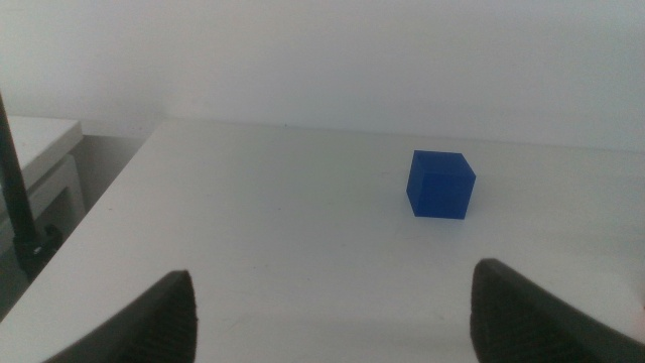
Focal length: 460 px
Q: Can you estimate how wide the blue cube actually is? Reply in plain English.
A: My estimate is 0.065 metres.
